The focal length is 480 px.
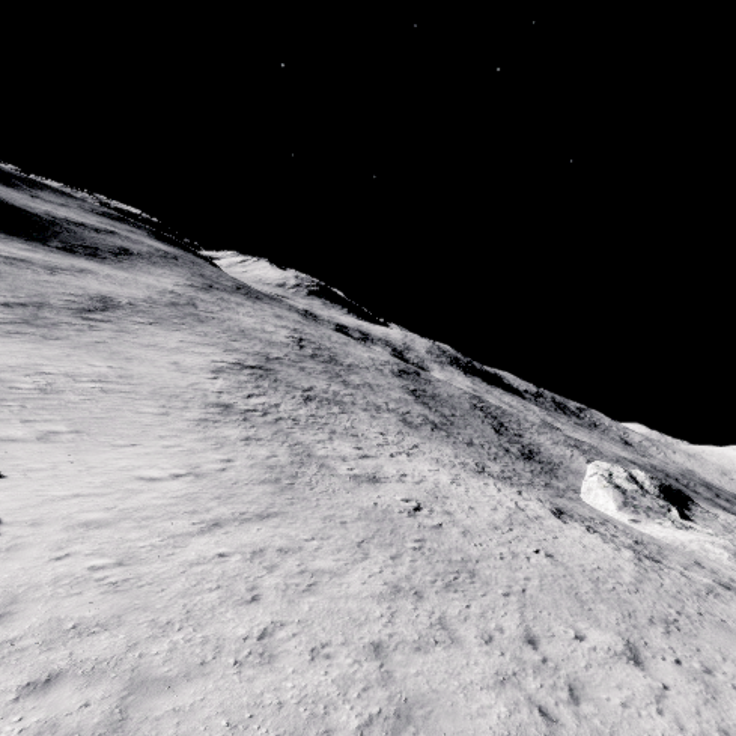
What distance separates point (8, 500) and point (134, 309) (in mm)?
53052

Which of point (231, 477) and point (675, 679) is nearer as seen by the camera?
point (675, 679)

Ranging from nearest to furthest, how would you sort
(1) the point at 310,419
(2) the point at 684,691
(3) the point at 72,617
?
(3) the point at 72,617 → (2) the point at 684,691 → (1) the point at 310,419

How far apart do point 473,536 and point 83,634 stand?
45.5 ft

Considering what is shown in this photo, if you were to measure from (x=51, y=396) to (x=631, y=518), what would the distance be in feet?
148

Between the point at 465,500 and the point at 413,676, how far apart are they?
17634mm

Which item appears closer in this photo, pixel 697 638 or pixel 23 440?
pixel 697 638

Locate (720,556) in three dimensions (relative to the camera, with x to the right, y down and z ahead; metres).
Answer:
(26.10, 14.01, 33.41)

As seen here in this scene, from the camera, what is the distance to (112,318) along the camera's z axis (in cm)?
5338

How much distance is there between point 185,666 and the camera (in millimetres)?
7566

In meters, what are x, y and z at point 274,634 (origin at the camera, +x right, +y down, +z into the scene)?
(-1.70, 4.96, 8.81)

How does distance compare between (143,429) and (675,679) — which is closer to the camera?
(675,679)

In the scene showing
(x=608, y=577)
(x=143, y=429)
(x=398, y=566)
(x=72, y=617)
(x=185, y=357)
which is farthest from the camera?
(x=185, y=357)

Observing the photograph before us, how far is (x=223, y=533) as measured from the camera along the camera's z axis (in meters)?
13.1

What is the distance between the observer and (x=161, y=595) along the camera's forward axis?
948cm

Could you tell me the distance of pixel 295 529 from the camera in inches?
572

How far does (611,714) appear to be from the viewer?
8528 millimetres

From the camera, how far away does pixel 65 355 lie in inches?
1421

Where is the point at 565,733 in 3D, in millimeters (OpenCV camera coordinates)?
(3354, 6222, 7685)

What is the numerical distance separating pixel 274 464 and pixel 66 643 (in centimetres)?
1477

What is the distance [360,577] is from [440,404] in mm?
66362

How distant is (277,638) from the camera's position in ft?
28.5

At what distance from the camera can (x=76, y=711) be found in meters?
6.36
